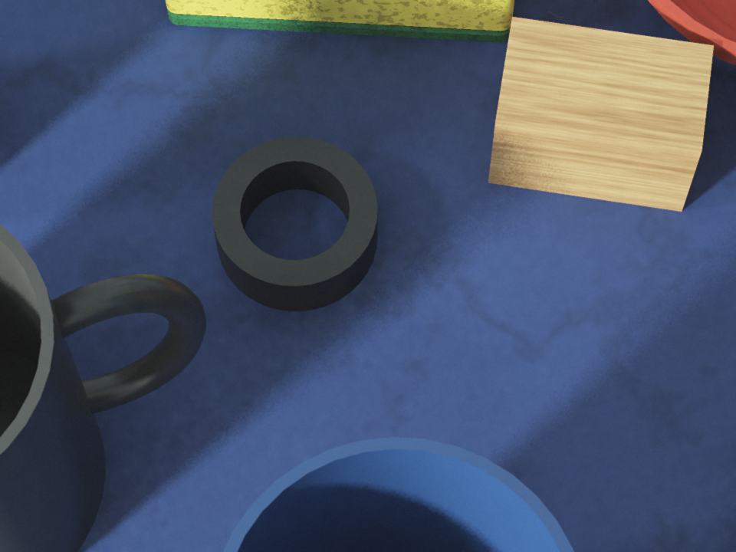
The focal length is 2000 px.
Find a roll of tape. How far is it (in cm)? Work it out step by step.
Position in the image: (290, 173)
Opposite edges: (294, 136), (294, 310)
Apparent size = 310 - 136 = 174 px
True size: about 5.2 cm
Depth = focal length * true size / apparent size = 2000 * 5.2 / 174 = 59.8 cm
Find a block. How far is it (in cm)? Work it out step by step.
Position in the image: (600, 113)
Opposite edges: (499, 100), (704, 129)
Apparent size = sqrt((704 - 499)^2 + (129 - 100)^2) = 207 px
True size: about 5.9 cm
Depth = focal length * true size / apparent size = 2000 * 5.9 / 207 = 57.0 cm
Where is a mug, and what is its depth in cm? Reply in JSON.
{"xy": [64, 405], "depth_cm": 49.6}
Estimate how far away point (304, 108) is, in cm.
61.7
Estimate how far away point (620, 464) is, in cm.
57.1
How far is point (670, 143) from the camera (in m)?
0.567
